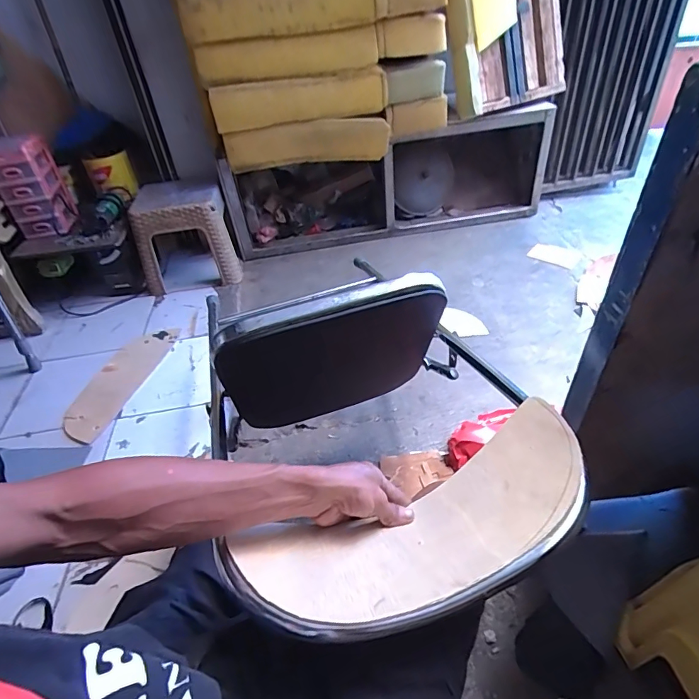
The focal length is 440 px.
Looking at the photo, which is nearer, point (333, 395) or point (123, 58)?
point (333, 395)

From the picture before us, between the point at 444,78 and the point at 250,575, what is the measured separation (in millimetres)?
1558

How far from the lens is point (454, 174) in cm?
172.6

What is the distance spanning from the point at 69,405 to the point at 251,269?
792 mm

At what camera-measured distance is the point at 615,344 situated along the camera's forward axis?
1.891 ft

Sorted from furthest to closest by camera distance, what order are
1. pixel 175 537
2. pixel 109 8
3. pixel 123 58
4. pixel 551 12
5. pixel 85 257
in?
pixel 551 12 → pixel 85 257 → pixel 123 58 → pixel 109 8 → pixel 175 537

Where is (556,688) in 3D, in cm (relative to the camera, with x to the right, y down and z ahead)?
(30.1, 49.1, 64.1)

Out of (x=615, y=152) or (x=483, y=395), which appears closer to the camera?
(x=483, y=395)

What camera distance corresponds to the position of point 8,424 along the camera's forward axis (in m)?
1.165

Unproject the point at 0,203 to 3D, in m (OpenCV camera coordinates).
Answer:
(-0.987, -0.413, 1.252)

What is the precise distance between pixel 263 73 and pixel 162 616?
1523 millimetres

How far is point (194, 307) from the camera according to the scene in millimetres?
1442

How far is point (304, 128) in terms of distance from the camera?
1415 millimetres

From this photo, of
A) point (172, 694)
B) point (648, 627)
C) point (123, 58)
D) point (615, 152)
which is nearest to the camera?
point (172, 694)

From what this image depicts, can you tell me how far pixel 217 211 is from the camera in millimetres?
1398

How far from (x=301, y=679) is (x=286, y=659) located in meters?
0.025

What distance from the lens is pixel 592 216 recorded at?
1.831 m

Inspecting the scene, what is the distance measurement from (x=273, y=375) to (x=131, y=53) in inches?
42.48

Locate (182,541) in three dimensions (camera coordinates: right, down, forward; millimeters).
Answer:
(-151, 174, 401)

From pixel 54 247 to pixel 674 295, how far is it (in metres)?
1.507

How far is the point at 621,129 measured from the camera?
2.065m

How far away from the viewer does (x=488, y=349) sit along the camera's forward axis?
3.946ft

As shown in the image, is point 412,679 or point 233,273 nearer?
point 412,679
